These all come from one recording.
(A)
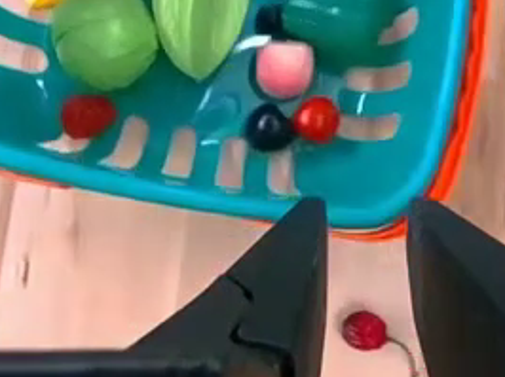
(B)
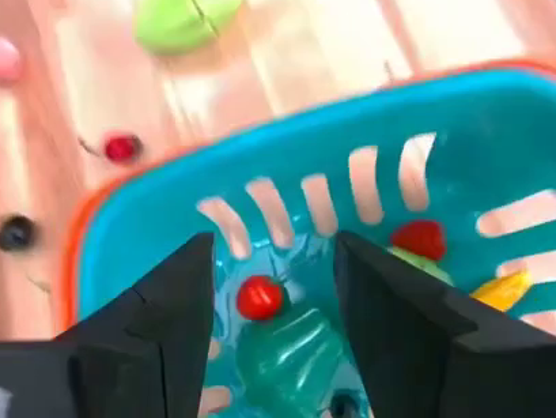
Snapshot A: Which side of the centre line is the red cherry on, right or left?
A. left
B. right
A
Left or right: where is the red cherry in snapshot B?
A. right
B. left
A
